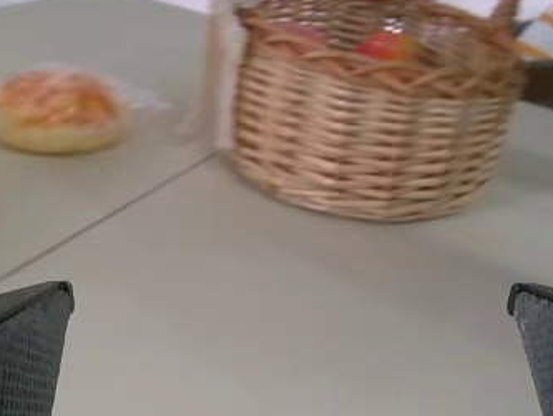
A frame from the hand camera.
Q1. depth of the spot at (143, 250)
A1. About 0.349m.

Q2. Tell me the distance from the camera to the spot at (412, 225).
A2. About 0.413m.

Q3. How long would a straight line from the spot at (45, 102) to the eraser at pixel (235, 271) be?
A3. Eraser not visible.

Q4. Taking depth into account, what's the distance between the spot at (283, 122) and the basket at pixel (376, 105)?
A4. About 0.056m.

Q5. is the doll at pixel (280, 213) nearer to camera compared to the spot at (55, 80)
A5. Not in frame.

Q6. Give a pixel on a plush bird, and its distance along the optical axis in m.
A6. No plush bird in this image.

